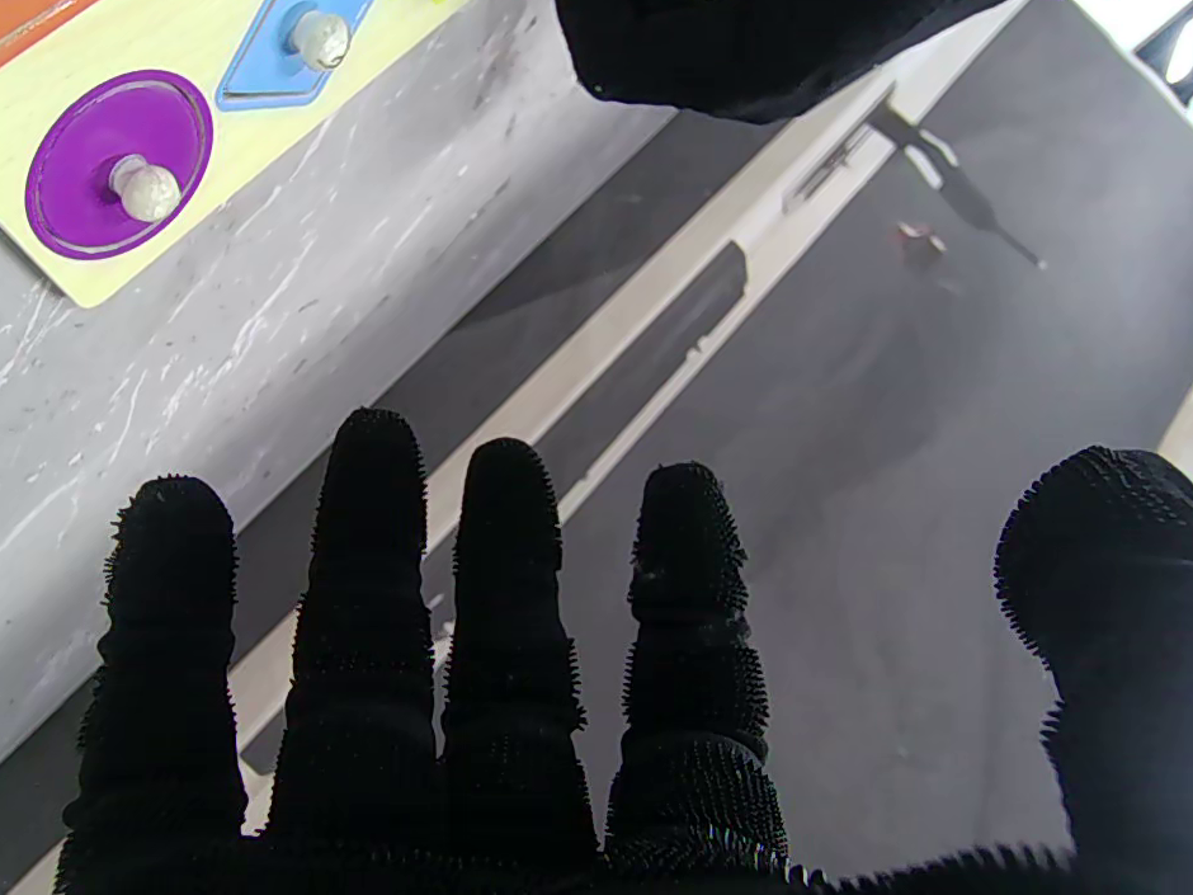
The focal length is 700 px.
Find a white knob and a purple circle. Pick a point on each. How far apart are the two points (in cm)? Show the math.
White knob: pixel (147, 192), depth ≈ 15.7 cm
Purple circle: pixel (141, 112), depth ≈ 15.0 cm
Offset across the image ≈ 1.5 cm
Depth offset = 15.7 - 15.0 = 0.7 cm
Total distance = √(offset across the image² + depth offset²) = √(1.5² + 0.7²) = 1.7 cm
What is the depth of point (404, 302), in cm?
41.8
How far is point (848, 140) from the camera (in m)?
0.710
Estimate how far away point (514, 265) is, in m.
0.569
